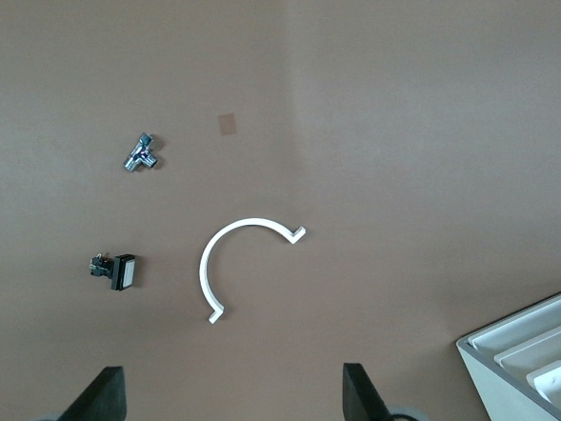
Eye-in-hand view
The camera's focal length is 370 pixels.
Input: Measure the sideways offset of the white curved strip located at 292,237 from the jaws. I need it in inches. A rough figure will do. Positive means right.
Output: 2
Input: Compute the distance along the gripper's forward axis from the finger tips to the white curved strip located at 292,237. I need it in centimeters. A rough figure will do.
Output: 38
